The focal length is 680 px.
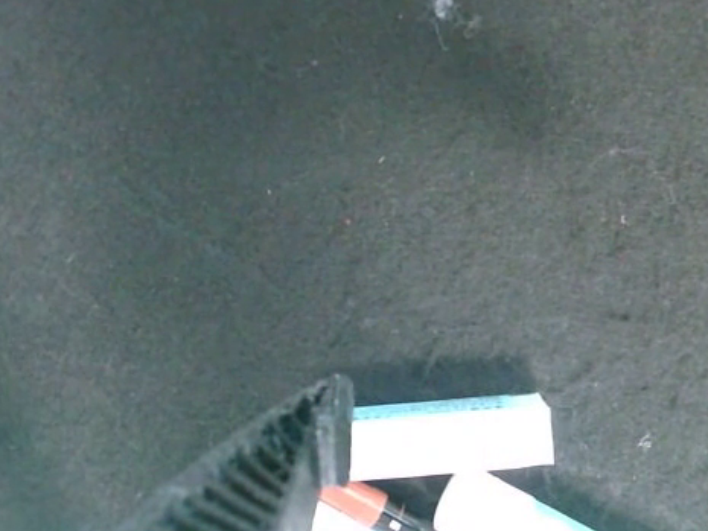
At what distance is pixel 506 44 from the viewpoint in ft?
0.621

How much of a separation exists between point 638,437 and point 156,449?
140 millimetres

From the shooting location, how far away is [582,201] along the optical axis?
19.0 centimetres

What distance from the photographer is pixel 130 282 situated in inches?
7.90

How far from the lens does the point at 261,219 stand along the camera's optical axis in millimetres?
197

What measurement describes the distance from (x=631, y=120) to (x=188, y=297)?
133mm

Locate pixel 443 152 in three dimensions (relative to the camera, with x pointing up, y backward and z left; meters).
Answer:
(0.031, -0.192, -0.025)

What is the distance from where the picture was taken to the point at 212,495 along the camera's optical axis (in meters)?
0.102

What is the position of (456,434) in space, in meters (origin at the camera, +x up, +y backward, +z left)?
(-0.046, -0.183, -0.028)

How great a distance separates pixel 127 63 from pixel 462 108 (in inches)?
3.67

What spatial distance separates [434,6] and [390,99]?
0.089 feet

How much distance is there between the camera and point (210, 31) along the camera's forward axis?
0.641ft

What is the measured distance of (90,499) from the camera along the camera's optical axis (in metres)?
0.205

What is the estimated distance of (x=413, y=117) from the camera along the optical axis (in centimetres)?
19.2

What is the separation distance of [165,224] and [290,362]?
5.3 cm

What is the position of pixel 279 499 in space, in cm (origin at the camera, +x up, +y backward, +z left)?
(-3.6, -10.3, 1.1)

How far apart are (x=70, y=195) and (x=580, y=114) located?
5.67 inches

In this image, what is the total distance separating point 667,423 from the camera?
191 mm
